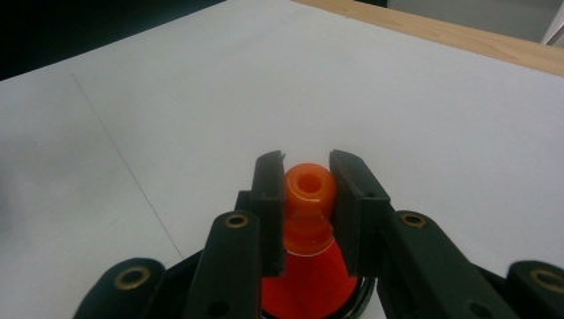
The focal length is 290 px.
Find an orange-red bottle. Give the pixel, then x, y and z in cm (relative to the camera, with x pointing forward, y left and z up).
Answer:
[307, 193], at (9.4, -0.9, -1.1)

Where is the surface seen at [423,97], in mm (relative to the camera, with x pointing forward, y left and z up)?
(228, -113, 49)

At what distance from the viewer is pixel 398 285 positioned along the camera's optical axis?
0.214ft

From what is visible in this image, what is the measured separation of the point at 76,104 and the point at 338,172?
29.3 cm

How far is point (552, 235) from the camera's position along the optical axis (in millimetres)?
142

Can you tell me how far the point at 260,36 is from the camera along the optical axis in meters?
0.340

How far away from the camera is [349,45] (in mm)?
301

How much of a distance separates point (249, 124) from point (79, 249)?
0.450ft

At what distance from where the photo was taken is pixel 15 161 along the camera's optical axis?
0.747ft

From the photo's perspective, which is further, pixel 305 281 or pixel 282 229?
pixel 305 281

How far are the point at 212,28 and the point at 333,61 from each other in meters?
0.180

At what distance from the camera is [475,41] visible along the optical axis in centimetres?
31.5

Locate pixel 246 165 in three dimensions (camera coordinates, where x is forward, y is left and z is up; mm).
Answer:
(198, 24, -4)

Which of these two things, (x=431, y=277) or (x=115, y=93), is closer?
(x=431, y=277)

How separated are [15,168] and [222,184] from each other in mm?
171

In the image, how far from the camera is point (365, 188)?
0.077 m

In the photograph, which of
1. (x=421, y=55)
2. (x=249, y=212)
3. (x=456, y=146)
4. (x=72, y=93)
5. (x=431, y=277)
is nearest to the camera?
(x=431, y=277)

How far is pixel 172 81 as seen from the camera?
288 mm
